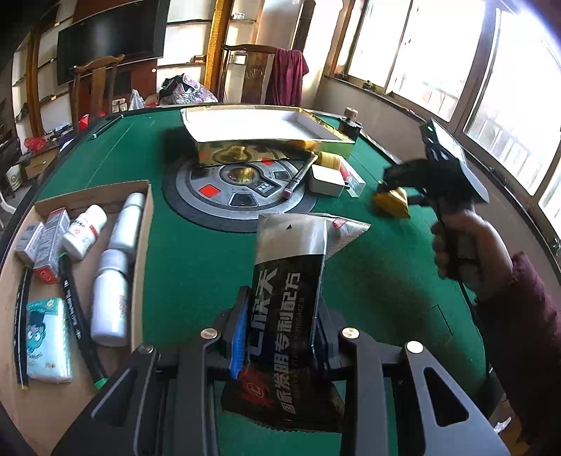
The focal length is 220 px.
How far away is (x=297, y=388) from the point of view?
0.071 meters

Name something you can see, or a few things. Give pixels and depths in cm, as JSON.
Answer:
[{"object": "wooden tray", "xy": [143, 224], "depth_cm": 17.4}, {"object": "packet", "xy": [392, 205], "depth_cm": 30.9}, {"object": "green table", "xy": [193, 266], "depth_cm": 19.2}, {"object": "open gold box", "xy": [263, 140], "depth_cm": 31.4}, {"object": "white box", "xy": [325, 180], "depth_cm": 29.9}]

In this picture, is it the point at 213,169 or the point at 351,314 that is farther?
the point at 213,169

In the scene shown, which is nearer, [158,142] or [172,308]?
[172,308]

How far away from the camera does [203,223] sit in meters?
0.230

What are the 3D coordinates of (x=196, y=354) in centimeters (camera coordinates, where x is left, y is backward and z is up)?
(2.9, -6.3, -4.1)

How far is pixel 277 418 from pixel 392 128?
155.6 centimetres

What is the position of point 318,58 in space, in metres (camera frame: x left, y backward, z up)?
(-0.347, -1.424, 1.590)

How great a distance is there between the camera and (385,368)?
6.1 cm

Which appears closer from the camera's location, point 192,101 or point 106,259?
point 106,259

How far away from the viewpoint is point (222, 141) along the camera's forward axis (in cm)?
28.6

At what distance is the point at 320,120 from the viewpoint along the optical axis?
0.475m

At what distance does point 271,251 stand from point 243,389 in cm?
6.5

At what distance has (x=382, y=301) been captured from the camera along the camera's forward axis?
0.670 feet

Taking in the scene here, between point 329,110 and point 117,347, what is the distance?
6.875 feet

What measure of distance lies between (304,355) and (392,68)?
1.806 metres

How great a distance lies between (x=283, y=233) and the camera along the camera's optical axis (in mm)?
92

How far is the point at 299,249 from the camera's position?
0.286 ft
